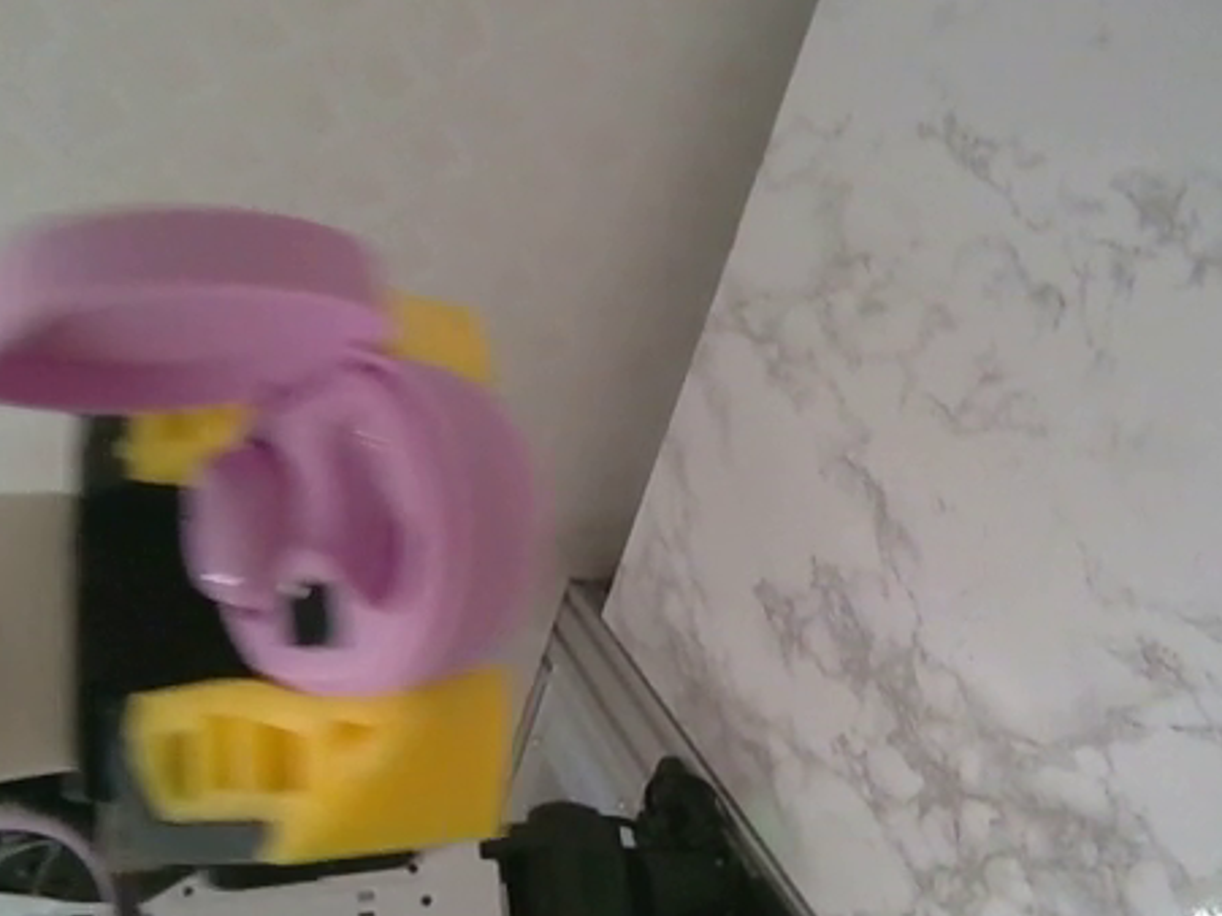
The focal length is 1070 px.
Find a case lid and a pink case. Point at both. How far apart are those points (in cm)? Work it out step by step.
Case lid: at (117, 313), depth ≈ 10.2 cm
Pink case: at (377, 483), depth ≈ 12.3 cm
Difference across the image ≈ 2.5 cm
Depth difference = 12.3 - 10.2 = 2.1 cm
Distance = sqrt(difference across the image^2 + depth difference^2) = sqrt(2.5^2 + 2.1^2) = 3.3 cm
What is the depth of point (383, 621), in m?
0.121
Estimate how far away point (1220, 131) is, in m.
0.399
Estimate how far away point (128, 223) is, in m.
0.098
